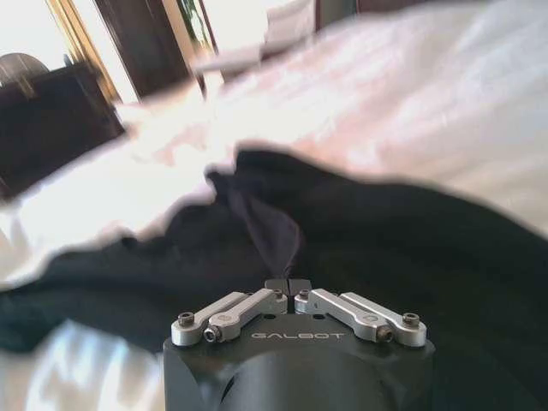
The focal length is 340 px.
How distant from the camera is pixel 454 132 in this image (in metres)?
0.436

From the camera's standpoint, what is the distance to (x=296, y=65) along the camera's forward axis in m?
1.007

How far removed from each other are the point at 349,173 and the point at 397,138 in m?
0.106

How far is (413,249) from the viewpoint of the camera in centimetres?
28.1

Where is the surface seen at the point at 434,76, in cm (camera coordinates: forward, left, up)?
(62.3, -30.7, 24.6)

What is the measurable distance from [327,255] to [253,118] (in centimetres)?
48.8

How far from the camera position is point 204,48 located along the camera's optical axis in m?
4.879

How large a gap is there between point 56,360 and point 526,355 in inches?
13.86

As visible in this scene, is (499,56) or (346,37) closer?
(499,56)

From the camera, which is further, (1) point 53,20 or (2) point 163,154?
(1) point 53,20

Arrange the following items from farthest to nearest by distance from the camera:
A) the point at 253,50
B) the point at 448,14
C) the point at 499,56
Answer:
1. the point at 253,50
2. the point at 448,14
3. the point at 499,56

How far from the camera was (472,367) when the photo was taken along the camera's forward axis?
202 millimetres

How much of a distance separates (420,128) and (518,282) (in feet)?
0.929

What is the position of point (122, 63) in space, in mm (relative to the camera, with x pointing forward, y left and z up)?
(4272, 1894, 1855)

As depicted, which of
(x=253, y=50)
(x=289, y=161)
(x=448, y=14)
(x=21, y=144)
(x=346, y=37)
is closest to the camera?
(x=289, y=161)

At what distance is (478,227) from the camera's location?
0.890ft

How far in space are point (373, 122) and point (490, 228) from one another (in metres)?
0.295

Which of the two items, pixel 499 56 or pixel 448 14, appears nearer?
pixel 499 56

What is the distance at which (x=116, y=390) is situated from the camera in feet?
0.817

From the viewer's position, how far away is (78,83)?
9.583 ft

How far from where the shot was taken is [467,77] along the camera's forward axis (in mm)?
571

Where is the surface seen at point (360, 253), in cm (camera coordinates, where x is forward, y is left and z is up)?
(29.0, -7.7, -3.9)

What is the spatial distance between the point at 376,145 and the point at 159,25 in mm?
4913
